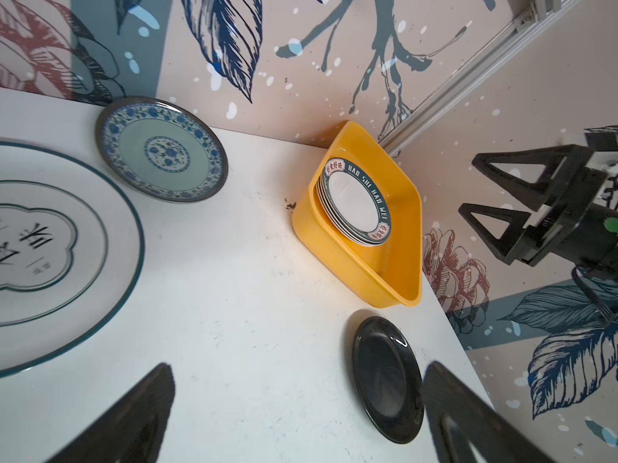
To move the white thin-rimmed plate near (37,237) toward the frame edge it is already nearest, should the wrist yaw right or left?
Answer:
Right.
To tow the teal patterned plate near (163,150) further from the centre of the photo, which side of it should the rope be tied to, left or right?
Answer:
Left.
